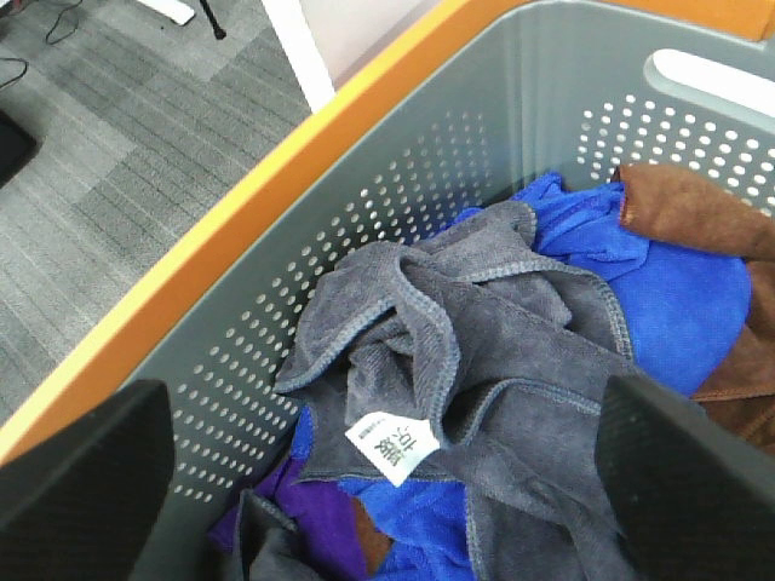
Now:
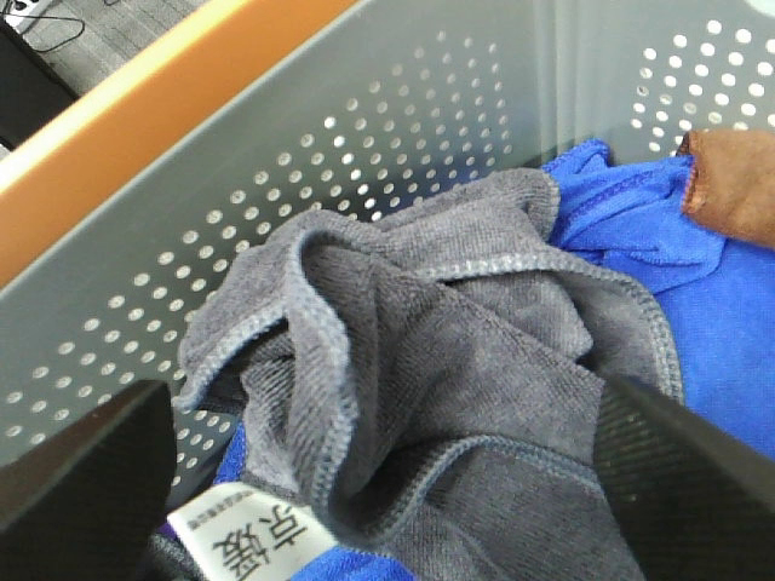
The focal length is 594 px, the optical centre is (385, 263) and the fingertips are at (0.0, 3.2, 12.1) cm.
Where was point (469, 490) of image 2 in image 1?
[504, 417]
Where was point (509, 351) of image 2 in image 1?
[523, 324]
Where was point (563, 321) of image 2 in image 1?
[552, 303]
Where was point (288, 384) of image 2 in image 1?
[382, 358]
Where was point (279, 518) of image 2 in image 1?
[401, 434]
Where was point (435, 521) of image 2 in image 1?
[482, 439]
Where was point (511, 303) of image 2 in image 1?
[518, 294]
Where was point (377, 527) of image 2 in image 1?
[455, 439]
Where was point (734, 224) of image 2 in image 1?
[654, 230]
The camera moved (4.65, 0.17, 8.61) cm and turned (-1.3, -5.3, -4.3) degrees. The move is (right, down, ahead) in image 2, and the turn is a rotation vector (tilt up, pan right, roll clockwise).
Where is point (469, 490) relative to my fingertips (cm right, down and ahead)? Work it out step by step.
In image 1: (504, 417)
Lens distortion: small
Without the rotation = (504, 417) rotated by (1.3, 5.3, 4.3) degrees = (550, 417)
Parallax in x = 550 − 469 = 81 px
Pixels from centre = 550 − 385 = 165 px
Depth = (focal length × move right − pixels from centre × move ahead) / parallax = (594 × 4.65 − 165 × 8.61) / 81 = (2762.1 − 1420.65) / 81 = 1341.45 / 81 = 16.6 cm
Right of the camera = (x − centre x) × depth / focal length = (469 − 385) × 16.6 / 594 = 2.3 cm
Down from the camera = (y − centre y) × depth / focal length = (490 − 263) × 16.6 / 594 = 6.3 cm
From the fingertips = (right, down, depth) − fingertips = (2.3, 6.3, 16.6) − (0.0, 3.2, 12.1) = (2.3, 3.1, 4.5) cm
Between the fingers? no
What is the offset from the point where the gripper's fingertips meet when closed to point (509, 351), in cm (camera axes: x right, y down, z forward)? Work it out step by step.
In image 1: (523, 324)
Lens distortion: small
Without the rotation = (523, 324) rotated by (1.3, 5.3, 4.3) degrees = (577, 324)
Parallax in x = 577 − 509 = 68 px
Pixels from centre = 577 − 385 = 192 px
Depth = (focal length × move right − pixels from centre × move ahead) / parallax = (594 × 4.65 − 192 × 8.61) / 68 = (2762.1 − 1653.12) / 68 = 1108.98 / 68 = 16.3 cm
Right of the camera = (x − centre x) × depth / focal length = (509 − 385) × 16.3 / 594 = 3.4 cm
Down from the camera = (y − centre y) × depth / focal length = (351 − 263) × 16.3 / 594 = 2.4 cm
From the fingertips = (right, down, depth) − fingertips = (3.4, 2.4, 16.3) − (0.0, 3.2, 12.1) = (3.4, -0.8, 4.2) cm
Between the fingers? no
